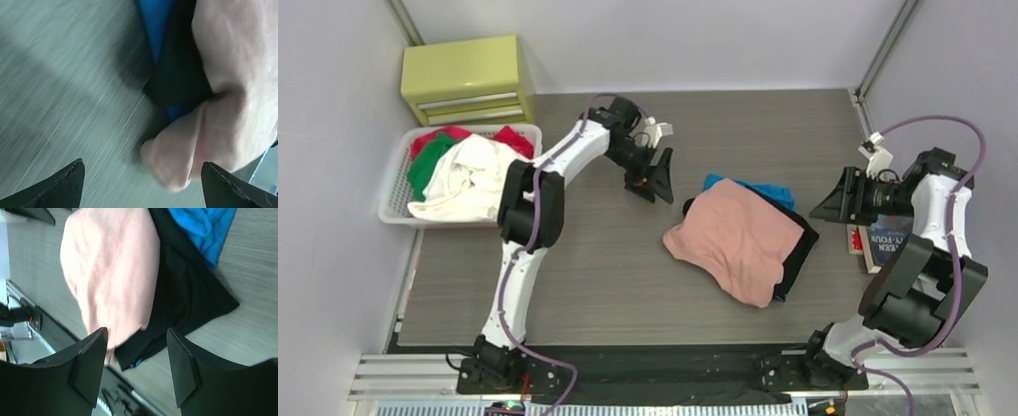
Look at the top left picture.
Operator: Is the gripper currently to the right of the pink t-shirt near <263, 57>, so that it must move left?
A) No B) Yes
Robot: A) No
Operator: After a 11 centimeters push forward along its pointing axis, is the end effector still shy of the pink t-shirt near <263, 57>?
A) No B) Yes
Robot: A) No
